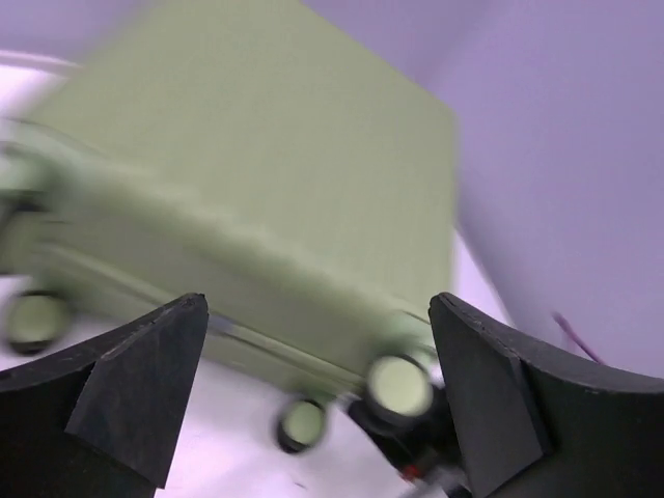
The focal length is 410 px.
Seen from the camera, which is farther off, the surface at (361, 64) or the luggage near (259, 176)? Reply in plain English.
=> Comparing the luggage near (259, 176) and the surface at (361, 64), the more distant object is the surface at (361, 64).
From this vantage point, how far off is the surface at (185, 55)? Reply in plain English.
=> The distance from the camera to the surface at (185, 55) is 0.355 meters.
Is the surface at (141, 480) set back farther from the camera than the surface at (375, 417)?
=> no
